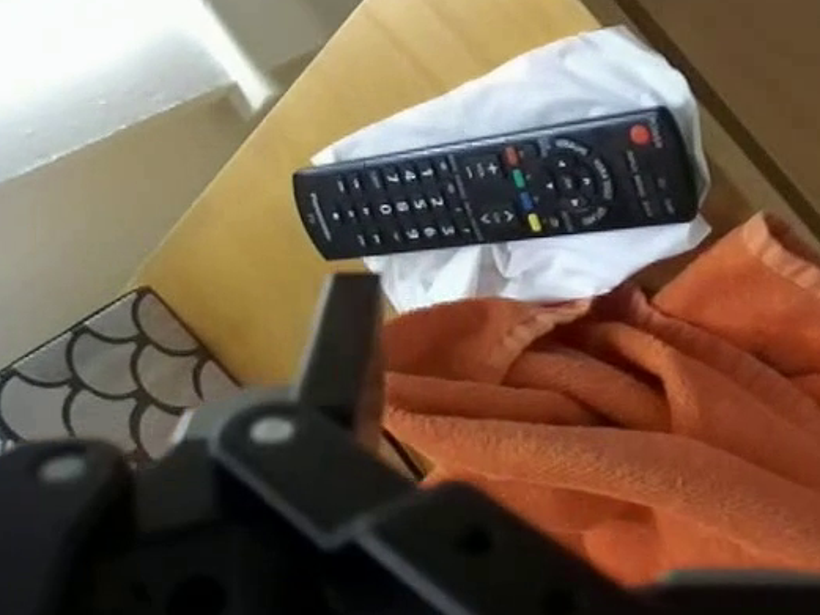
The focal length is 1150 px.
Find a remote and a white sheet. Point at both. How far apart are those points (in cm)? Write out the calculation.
Remote: pixel (494, 183), depth ≈ 51.4 cm
White sheet: pixel (543, 92), depth ≈ 49.7 cm
Offset in the image plane ≈ 4.4 cm
Depth offset = 51.4 − 49.7 = 1.7 cm
Total distance = √(offset in the image plane² + depth offset²) = √(4.4² + 1.7²) = 4.7 cm
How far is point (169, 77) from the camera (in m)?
0.962
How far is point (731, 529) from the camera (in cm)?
41.3
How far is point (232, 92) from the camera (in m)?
1.019
